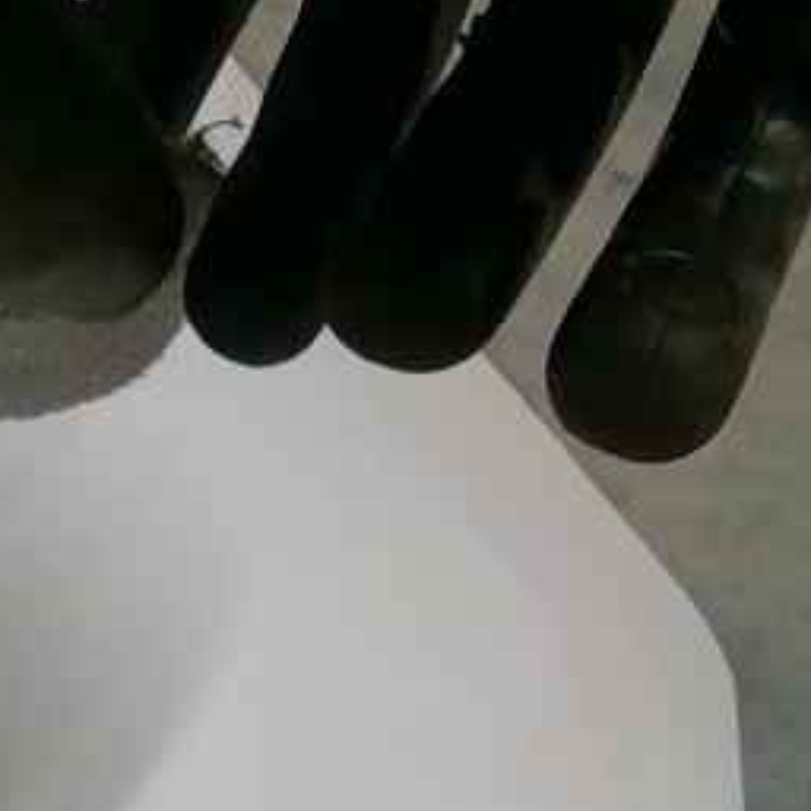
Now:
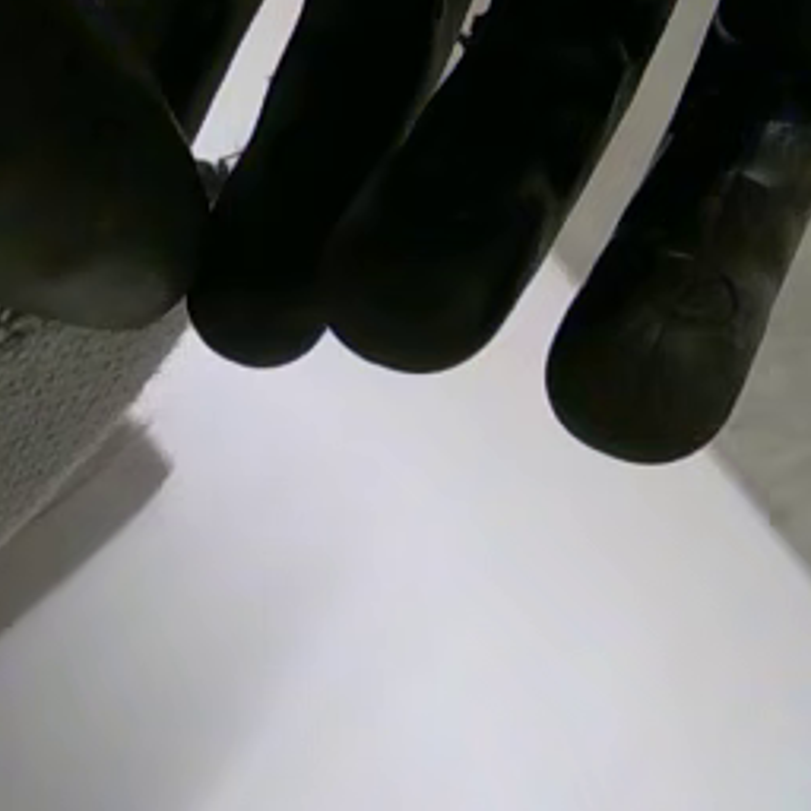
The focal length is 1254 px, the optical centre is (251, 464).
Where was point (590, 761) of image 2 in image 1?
[507, 730]
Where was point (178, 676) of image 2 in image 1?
[121, 651]
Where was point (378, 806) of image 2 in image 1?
[329, 781]
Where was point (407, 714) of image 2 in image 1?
[341, 686]
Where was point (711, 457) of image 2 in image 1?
[556, 441]
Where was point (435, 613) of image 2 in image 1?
[351, 585]
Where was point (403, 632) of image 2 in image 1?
[325, 604]
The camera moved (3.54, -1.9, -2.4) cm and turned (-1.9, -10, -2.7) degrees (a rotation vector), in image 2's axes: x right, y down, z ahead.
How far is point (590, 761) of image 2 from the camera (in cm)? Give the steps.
In image 1: (507, 730)
Lens distortion: small
With the camera's turn undone = (507, 730) rotated by (1.9, 10, 2.7) degrees = (730, 717)
Disparity in x = 730 − 590 = 140 px
Pixels from centre = 730 − 251 = 479 px
Depth = (focal length × move right − pixels from centre × move ahead) / disparity = (1254 × 3.54 − 479 × (-2.4)) / 140 = (4439.16 − (-1149.6)) / 140 = 5588.76 / 140 = 39.9 cm
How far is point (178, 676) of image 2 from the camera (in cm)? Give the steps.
In image 1: (121, 651)
Lens distortion: small
With the camera's turn undone = (121, 651) rotated by (1.9, 10, 2.7) degrees = (333, 607)
Disparity in x = 333 − 178 = 155 px
Pixels from centre = 333 − 251 = 82 px
Depth = (focal length × move right − pixels from centre × move ahead) / disparity = (1254 × 3.54 − 82 × (-2.4)) / 155 = (4439.16 − (-196.8)) / 155 = 4635.96 / 155 = 29.9 cm
